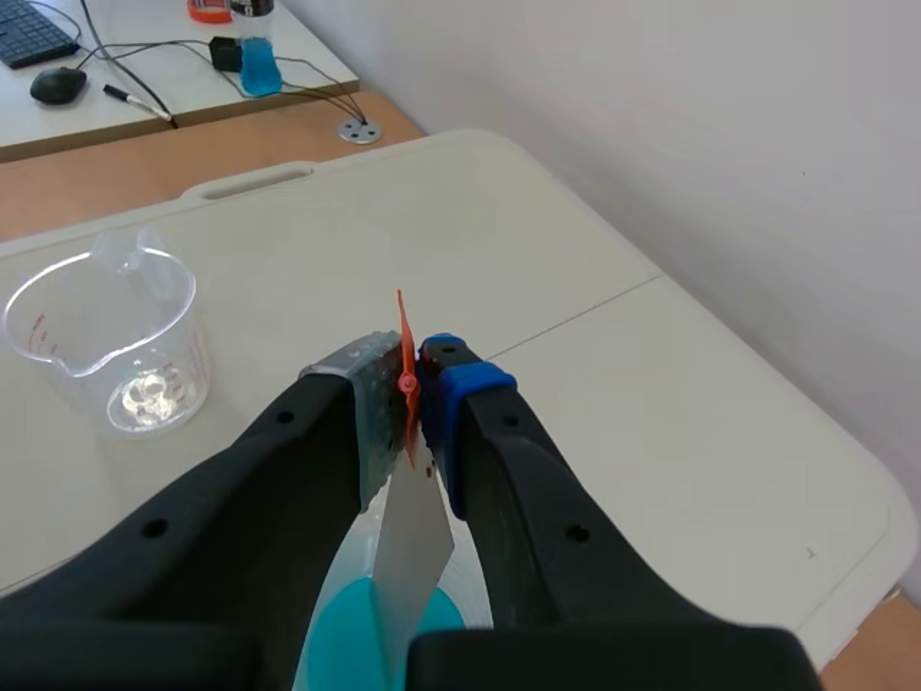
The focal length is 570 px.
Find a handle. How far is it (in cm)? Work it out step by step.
Pixel: (222, 187)
Endpoints: (182, 198), (314, 165)
Apparent size = sqrt((314 - 182)**2 + (198 - 165)**2) = 136 px
Actual size ~ 12.5 cm
Depth = focal length * actual size / apparent size = 570 * 12.5 / 136 = 52.4 cm
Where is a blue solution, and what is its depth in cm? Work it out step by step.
Pixel: (261, 75)
Endpoints: (261, 38), (261, 95)
Apparent size = 95 - 38 = 57 px
Actual size ~ 9.0 cm
Depth = focal length * actual size / apparent size = 570 * 9.0 / 57 = 90.0 cm
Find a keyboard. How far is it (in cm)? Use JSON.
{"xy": [33, 39], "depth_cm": 95.1}
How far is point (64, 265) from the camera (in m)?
0.317
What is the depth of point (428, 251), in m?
0.491
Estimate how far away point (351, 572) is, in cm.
30.3
